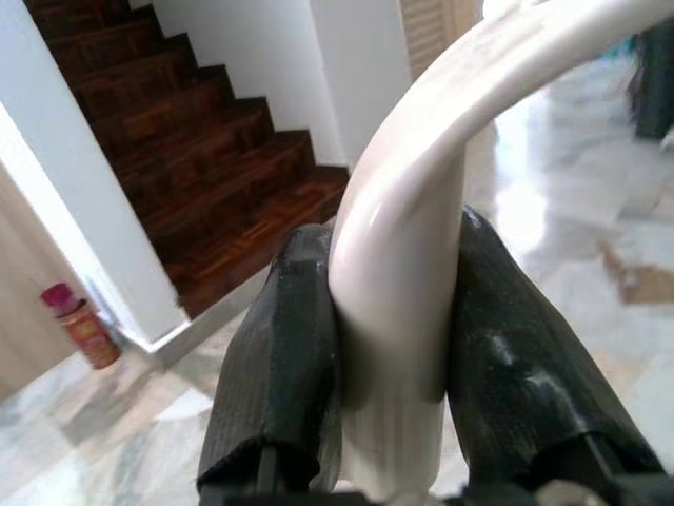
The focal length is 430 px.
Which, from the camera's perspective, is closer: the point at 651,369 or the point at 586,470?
the point at 586,470

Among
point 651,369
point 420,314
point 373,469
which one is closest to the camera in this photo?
point 420,314

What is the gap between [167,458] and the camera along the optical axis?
38.65 inches

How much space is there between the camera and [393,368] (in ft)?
0.225

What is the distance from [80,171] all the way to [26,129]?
0.128 meters

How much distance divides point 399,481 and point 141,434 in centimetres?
116.8

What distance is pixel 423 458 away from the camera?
8.7 cm

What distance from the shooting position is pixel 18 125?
0.898 metres

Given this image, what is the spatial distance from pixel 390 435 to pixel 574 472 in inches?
1.48

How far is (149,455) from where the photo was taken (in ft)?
3.279

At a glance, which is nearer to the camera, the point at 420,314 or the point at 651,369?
the point at 420,314

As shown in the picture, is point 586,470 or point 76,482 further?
point 76,482

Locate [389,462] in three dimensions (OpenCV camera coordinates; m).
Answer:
(0.010, 0.043, 0.084)

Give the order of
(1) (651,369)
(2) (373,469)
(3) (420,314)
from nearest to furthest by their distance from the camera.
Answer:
1. (3) (420,314)
2. (2) (373,469)
3. (1) (651,369)

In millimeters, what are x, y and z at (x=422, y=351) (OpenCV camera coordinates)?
(13, 17, 67)

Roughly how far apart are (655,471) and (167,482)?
3.499ft

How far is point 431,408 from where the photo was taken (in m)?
0.078

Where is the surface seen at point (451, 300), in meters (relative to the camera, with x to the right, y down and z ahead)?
(0.017, 0.008, 0.065)

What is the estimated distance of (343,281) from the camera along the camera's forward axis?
0.063m

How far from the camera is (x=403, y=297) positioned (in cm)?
6.1

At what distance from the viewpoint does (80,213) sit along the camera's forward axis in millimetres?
1009
